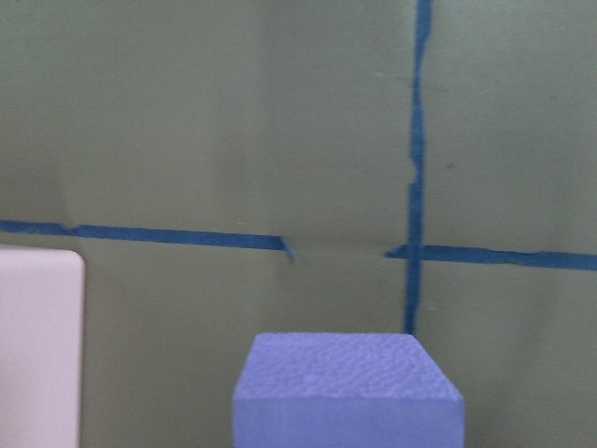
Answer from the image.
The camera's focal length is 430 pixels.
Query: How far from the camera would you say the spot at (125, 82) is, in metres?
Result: 0.335 m from the camera.
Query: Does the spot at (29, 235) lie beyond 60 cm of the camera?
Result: Nope.
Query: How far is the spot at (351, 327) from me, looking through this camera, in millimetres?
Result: Looks like 295 mm.
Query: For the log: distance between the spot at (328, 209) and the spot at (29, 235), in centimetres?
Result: approx 24.8 cm
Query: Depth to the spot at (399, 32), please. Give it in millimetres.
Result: Roughly 289 mm from the viewpoint.
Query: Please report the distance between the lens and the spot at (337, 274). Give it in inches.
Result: Depth: 11.7 in.
